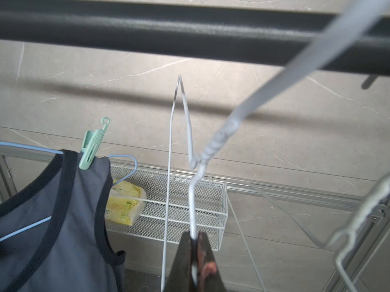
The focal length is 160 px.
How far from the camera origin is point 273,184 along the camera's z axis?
1.546 ft

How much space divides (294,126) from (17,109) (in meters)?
0.787

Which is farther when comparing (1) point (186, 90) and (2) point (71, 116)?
(2) point (71, 116)

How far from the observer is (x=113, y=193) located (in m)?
0.399

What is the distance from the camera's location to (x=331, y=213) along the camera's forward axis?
0.475m

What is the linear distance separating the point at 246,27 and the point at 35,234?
0.322 m

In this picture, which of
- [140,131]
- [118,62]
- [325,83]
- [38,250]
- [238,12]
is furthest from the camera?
[140,131]

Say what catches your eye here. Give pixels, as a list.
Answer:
- bare white hanger (191, 210)

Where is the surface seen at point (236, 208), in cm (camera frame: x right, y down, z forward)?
(13.2, 18.7, 51.4)

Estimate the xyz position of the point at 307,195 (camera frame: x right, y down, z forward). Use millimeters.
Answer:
(319, 132, 459)

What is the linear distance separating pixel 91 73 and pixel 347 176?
2.385ft

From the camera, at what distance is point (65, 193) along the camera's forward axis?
0.232 m

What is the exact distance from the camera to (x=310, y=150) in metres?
0.424

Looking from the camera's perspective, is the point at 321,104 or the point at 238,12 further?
the point at 321,104

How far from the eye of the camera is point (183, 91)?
40.4 cm

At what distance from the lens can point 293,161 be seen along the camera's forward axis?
442 mm

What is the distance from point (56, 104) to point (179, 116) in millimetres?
357

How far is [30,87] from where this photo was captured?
46.6cm
